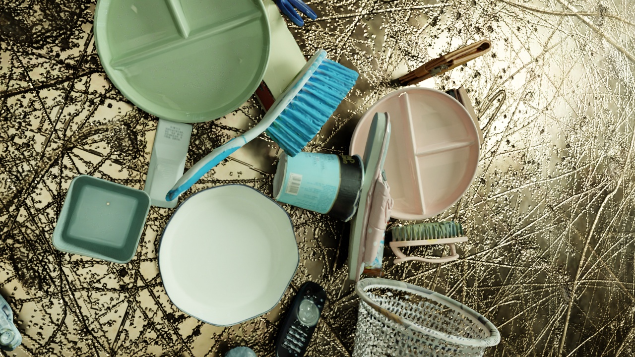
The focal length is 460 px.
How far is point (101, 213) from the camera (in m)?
0.531
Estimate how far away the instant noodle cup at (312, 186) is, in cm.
71.0
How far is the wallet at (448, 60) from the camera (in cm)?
79.8
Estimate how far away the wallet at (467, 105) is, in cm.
84.4
